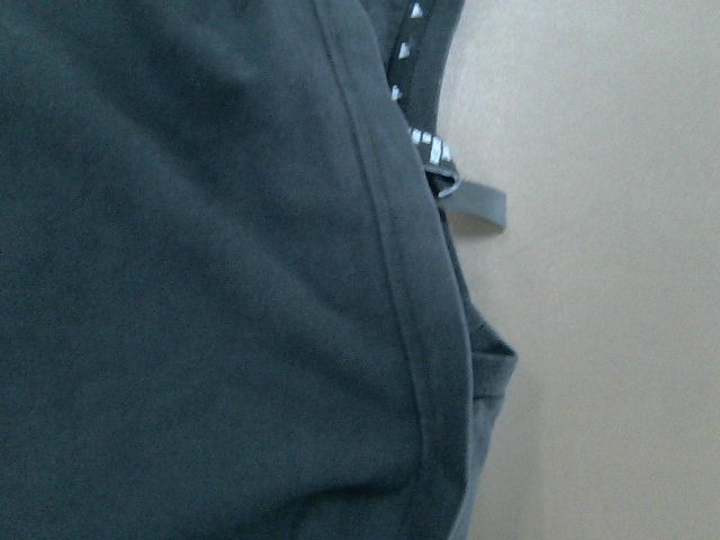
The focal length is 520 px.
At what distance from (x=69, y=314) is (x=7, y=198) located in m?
0.048

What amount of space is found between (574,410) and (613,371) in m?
0.024

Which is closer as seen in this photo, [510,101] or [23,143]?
[23,143]

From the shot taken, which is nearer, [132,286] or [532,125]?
[132,286]

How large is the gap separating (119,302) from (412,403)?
0.108 metres

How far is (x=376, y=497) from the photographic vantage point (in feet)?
0.572

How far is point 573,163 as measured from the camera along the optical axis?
0.227m

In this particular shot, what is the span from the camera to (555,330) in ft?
0.697

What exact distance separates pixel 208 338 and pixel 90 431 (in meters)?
0.049

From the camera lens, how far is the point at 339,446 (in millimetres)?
174

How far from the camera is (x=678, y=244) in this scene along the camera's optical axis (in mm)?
228

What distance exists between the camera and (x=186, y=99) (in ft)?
0.633

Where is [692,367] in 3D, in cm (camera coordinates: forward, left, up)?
(21.9, -14.0, -4.2)

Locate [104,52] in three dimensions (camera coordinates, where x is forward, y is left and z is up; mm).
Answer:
(197, 98, 82)

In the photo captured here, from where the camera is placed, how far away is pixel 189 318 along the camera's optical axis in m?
0.183

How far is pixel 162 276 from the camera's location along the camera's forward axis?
18.4cm

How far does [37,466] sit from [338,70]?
0.567 ft

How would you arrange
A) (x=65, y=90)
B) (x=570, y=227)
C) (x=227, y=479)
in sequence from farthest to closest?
(x=570, y=227), (x=65, y=90), (x=227, y=479)

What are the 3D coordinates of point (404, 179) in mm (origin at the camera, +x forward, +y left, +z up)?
(188, -16, 32)

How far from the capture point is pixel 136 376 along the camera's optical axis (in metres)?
0.179

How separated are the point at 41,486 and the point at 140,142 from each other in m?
0.122

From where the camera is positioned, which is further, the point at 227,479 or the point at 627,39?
the point at 627,39

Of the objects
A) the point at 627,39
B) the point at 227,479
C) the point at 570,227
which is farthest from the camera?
the point at 627,39
